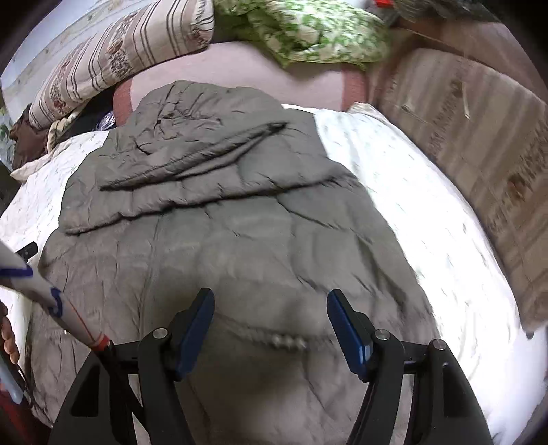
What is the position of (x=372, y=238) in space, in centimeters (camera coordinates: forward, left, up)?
(19.4, -10.2, -0.2)

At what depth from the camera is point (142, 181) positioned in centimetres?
21.2

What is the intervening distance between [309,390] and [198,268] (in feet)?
0.478

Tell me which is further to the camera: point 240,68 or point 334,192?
point 240,68

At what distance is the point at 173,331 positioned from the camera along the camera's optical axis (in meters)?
0.072

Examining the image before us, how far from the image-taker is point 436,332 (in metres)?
0.127

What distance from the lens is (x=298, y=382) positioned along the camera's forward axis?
0.132m

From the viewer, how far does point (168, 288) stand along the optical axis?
176 millimetres

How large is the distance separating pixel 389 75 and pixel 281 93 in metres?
0.358

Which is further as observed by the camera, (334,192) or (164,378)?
(334,192)

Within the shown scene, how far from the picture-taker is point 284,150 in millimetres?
253

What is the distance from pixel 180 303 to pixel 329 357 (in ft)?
0.441

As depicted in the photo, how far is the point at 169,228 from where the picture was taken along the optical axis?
0.225 m

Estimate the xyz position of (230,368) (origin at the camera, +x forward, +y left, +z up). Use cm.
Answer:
(13.6, 3.1, -10.1)

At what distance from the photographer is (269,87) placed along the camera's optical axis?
471 millimetres

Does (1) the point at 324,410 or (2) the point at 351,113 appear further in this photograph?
(2) the point at 351,113

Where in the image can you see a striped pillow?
(113, 58)

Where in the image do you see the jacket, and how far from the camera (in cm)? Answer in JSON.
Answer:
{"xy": [219, 212], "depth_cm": 23.6}

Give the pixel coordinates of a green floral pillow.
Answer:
(309, 34)

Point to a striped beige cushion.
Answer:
(480, 154)

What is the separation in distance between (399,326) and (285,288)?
110 millimetres
